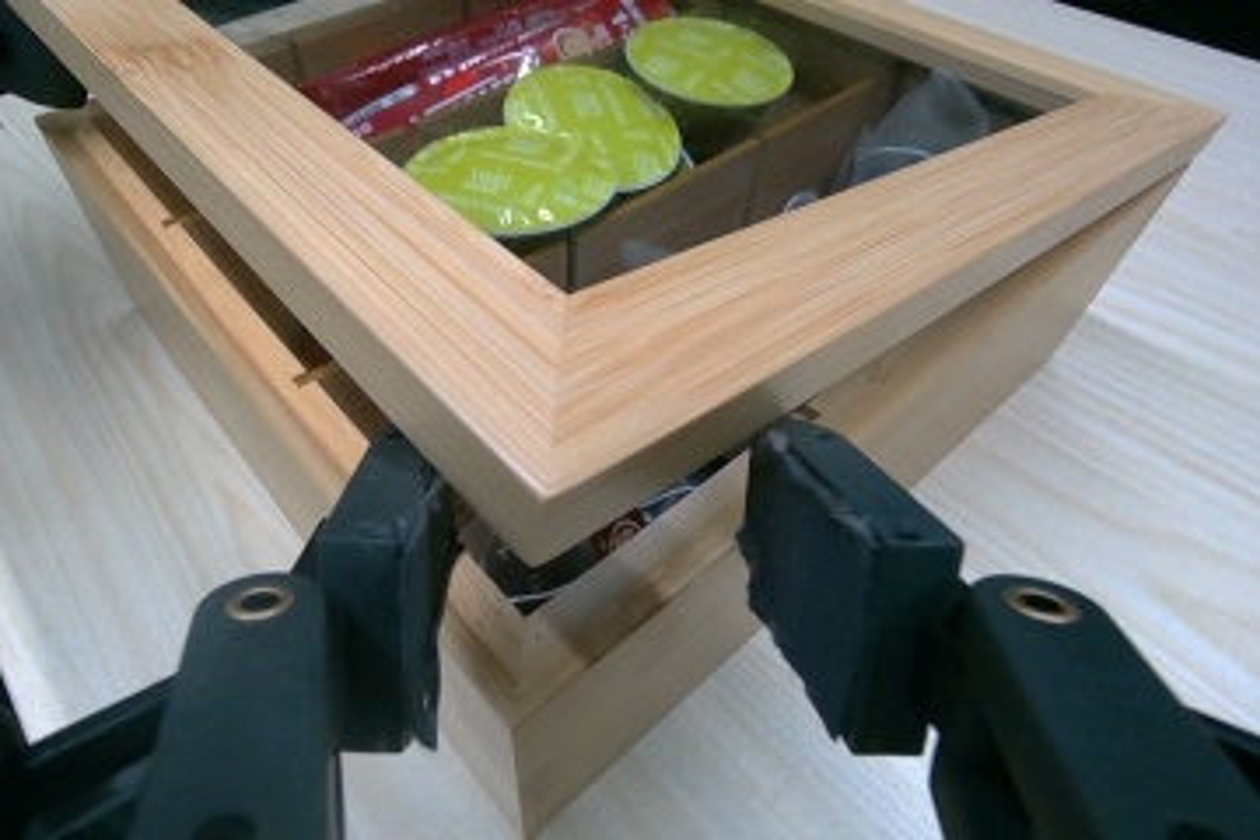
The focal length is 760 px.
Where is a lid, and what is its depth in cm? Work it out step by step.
Pixel: (708, 61)
Endpoints: (626, 50), (793, 74)
Size in pixels = sqrt((793 - 626)**2 + (74 - 50)**2) = 169 px
True size ~ 5.2 cm
Distance from the camera = focal length * true size / size in pixels = 760 * 5.2 / 169 = 23.4 cm
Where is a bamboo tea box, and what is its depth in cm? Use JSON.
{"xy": [579, 358], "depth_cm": 8.1}
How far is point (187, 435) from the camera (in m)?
0.239
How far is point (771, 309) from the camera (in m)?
0.091
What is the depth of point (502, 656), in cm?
11.2
